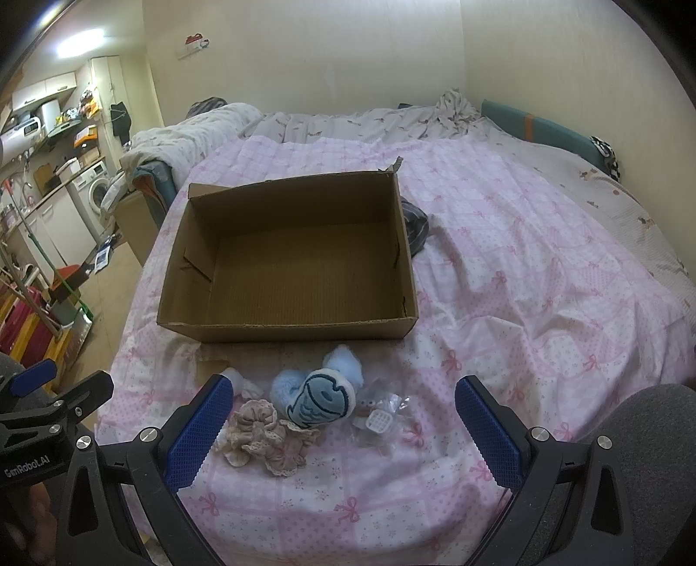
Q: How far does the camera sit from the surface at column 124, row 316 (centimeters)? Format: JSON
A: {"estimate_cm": 111.8}
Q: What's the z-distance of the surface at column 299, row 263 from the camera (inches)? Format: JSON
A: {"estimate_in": 14.7}
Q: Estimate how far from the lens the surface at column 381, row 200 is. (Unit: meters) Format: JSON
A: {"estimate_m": 0.338}
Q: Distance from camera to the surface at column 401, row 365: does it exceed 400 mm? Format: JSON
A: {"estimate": false}
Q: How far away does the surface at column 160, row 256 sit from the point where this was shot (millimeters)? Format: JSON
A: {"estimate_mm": 475}
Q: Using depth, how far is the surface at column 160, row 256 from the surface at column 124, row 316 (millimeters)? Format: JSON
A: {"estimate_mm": 1070}
